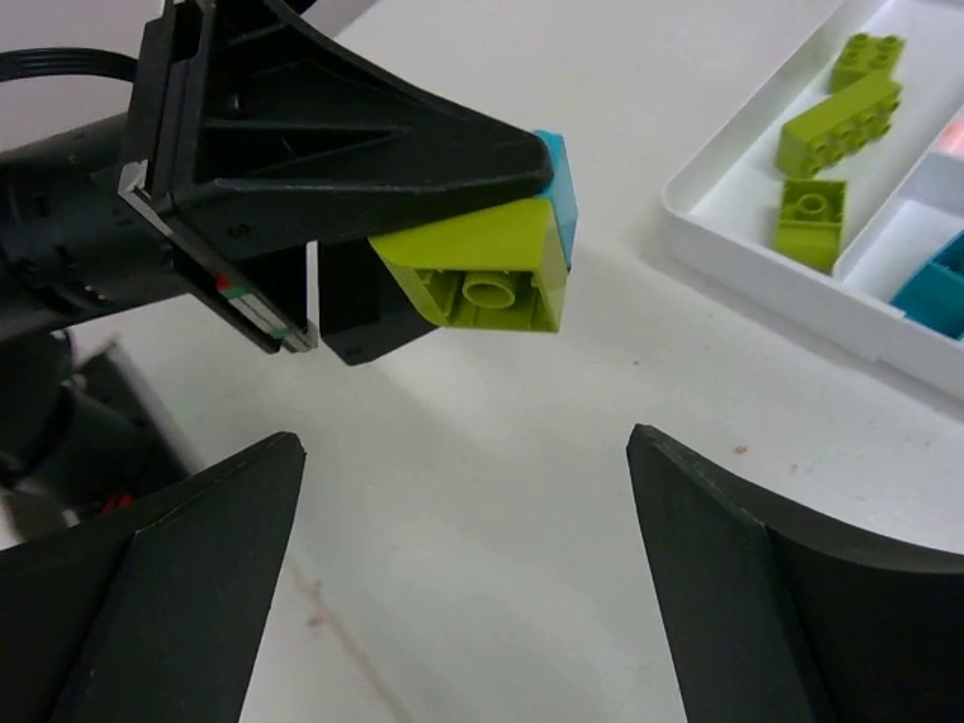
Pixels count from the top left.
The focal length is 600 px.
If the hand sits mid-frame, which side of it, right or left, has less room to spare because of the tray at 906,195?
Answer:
right
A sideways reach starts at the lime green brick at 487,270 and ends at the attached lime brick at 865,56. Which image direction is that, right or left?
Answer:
right
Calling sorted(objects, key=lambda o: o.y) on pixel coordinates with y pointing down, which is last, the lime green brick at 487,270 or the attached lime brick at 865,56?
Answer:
the lime green brick
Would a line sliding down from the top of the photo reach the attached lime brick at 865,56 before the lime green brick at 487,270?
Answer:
yes
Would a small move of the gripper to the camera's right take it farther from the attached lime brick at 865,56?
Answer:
no
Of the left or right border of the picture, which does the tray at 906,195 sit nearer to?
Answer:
right
